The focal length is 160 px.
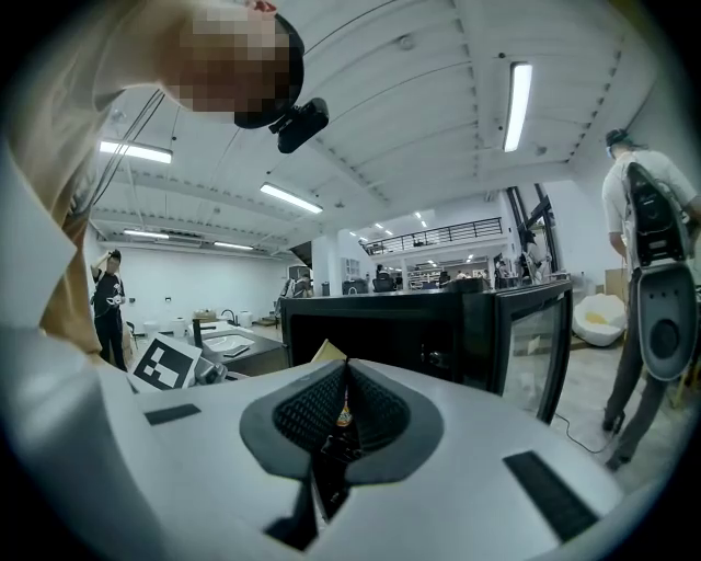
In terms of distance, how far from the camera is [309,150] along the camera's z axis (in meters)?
1.619

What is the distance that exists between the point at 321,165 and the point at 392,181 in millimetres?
1274

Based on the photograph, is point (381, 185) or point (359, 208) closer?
point (381, 185)

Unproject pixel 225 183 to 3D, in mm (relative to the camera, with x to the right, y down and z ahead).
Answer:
(-2051, -1521, 2135)

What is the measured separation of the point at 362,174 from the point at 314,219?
1.892 m

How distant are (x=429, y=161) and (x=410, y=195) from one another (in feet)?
3.307

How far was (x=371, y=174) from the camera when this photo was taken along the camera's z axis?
8.051 feet

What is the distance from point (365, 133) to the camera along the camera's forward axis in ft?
5.307

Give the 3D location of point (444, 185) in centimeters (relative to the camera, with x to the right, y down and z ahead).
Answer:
(182.7, -172.6, 268.6)

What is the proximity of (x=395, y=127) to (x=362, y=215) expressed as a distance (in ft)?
7.888

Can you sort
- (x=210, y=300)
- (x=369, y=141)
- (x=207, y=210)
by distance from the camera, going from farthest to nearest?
1. (x=210, y=300)
2. (x=207, y=210)
3. (x=369, y=141)

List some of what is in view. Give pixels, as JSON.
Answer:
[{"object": "mini fridge", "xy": [416, 335]}]

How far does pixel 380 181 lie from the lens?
2.432 meters

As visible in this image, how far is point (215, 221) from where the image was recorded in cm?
332.8

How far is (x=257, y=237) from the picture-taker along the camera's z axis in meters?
4.466

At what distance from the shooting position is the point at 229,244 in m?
4.164

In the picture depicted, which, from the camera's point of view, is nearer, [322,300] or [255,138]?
[322,300]

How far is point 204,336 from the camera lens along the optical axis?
102.6 centimetres
